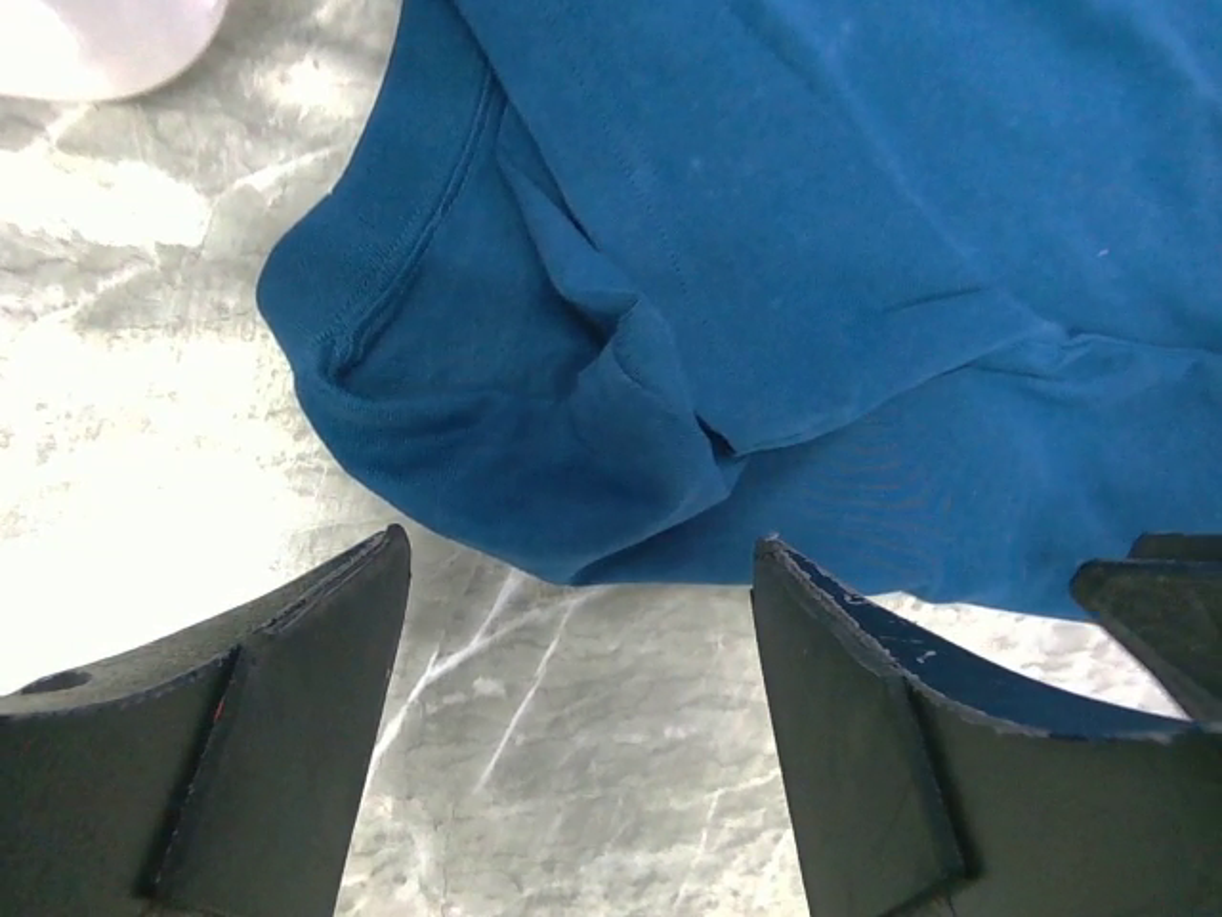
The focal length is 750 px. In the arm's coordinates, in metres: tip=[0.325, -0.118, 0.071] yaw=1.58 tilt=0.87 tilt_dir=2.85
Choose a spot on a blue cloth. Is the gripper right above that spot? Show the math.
Blue cloth: at (659, 285)
Going straight down, the gripper lands at: (532, 524)
Error right in the image ~ 0.036 m
Error up in the image ~ 0.063 m
Image right, in the arm's axes = (cos(yaw), sin(yaw)) = (cos(1.58), sin(1.58)) = (-0.009, 1.000)
Image up, in the arm's axes = (-sin(yaw), cos(yaw)) = (-1.000, -0.009)
Move = error right * image right + error up * image up = 0.036 * (-0.009, 1.000) + 0.063 * (-1.000, -0.009) = (-0.063, 0.035) m
New position = tip + move = (0.325, -0.118) + (-0.063, 0.035) = (0.262, -0.083) m
Length of the move = sqrt((-0.063)**2 + 0.035**2) = 0.072 m
Lined up (within 0.02 m)? 0.072 >= 0.02, so no
